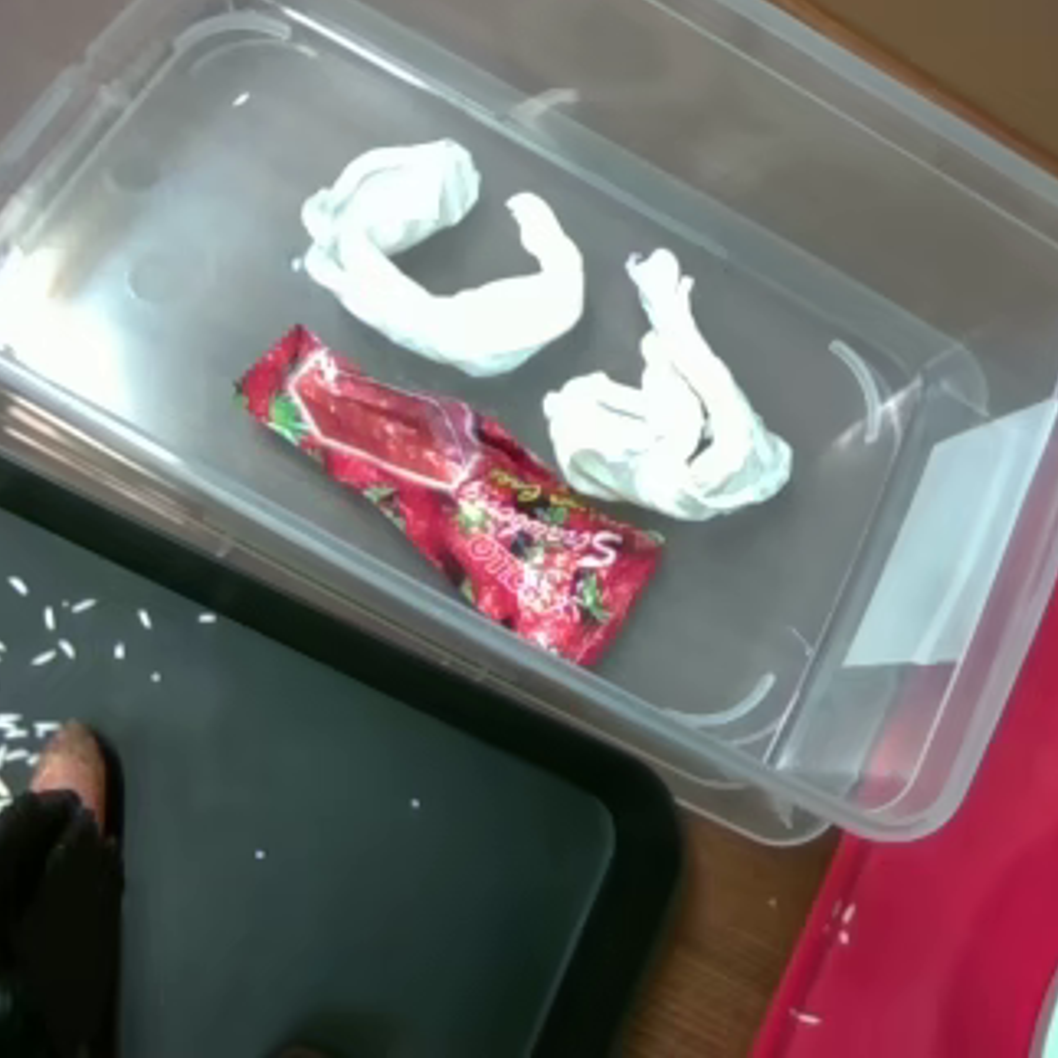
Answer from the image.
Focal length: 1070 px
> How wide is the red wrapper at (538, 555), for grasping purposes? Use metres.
Something like 0.044m.
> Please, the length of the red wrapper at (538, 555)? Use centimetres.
Best guess, 13.4cm.
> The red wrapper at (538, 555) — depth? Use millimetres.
Looks like 322mm.
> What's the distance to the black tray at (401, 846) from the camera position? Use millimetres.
Close to 306mm.
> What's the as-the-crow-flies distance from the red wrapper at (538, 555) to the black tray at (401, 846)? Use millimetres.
approx 93mm
